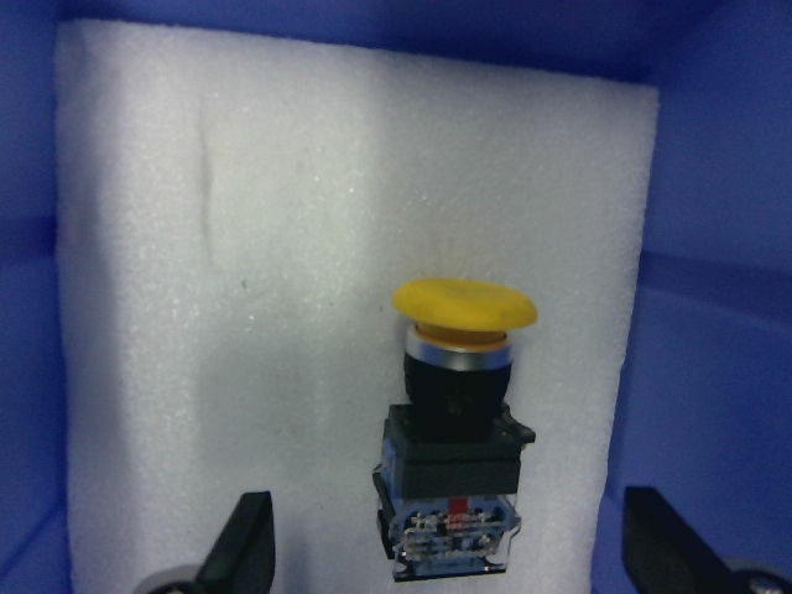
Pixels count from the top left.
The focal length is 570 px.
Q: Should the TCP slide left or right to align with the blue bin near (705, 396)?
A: right
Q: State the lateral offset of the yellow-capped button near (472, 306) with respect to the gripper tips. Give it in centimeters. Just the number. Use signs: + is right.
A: 0.6
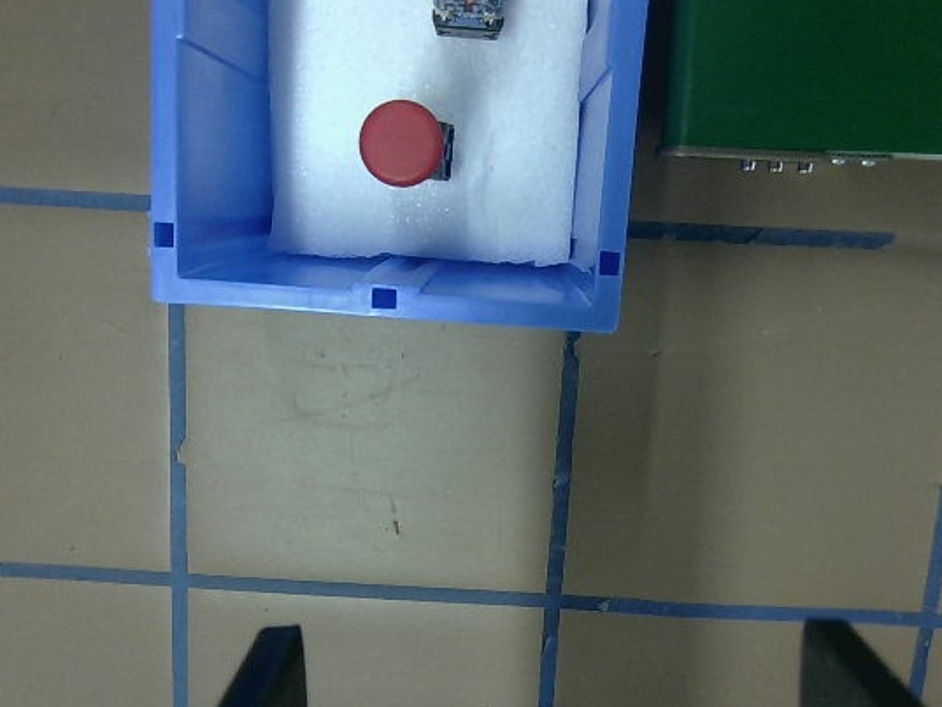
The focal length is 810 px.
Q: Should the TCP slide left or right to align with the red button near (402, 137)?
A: left
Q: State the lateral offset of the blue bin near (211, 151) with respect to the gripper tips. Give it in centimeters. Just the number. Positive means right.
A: -13.9
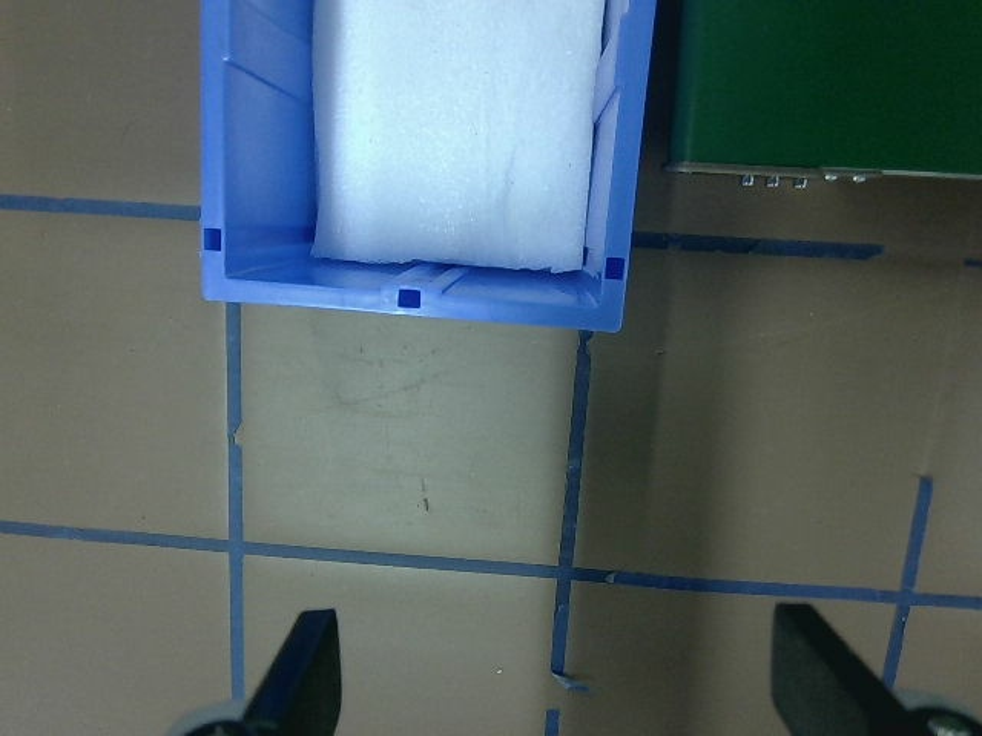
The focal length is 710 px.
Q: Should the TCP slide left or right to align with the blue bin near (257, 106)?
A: left
